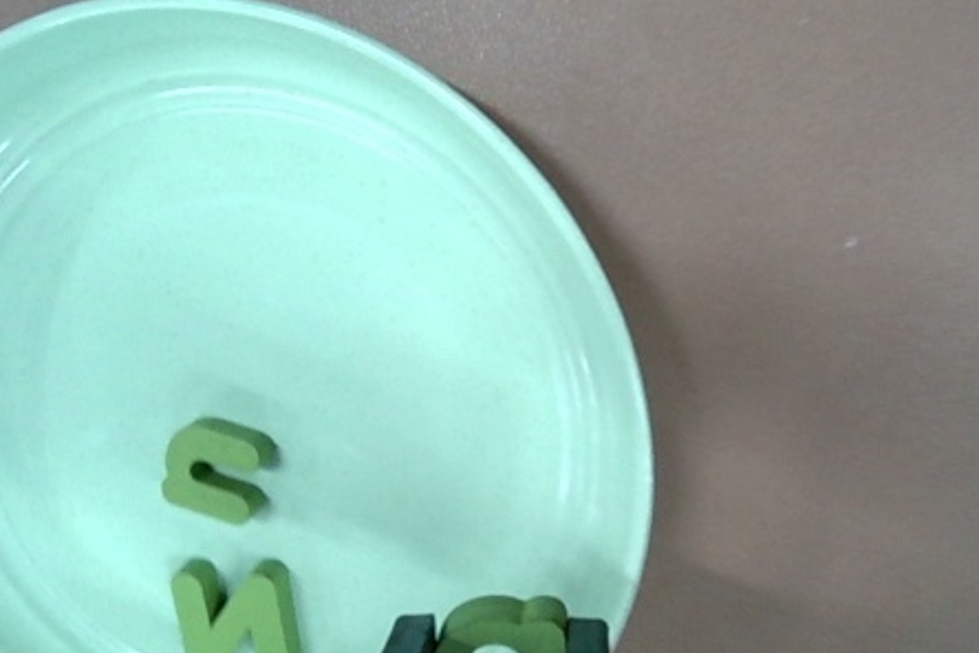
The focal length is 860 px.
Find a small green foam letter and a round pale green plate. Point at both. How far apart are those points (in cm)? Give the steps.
Small green foam letter: at (214, 621), depth ≈ 22.2 cm
Round pale green plate: at (164, 210), depth ≈ 20.3 cm
Gap across the image ≈ 10.4 cm
Depth gap = 22.2 - 20.3 = 1.9 cm
Distance = √(gap across the image² + depth gap²) = √(10.4² + 1.9²) = 10.6 cm
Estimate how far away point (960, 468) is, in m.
0.197
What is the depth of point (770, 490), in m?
0.204
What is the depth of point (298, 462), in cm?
21.5
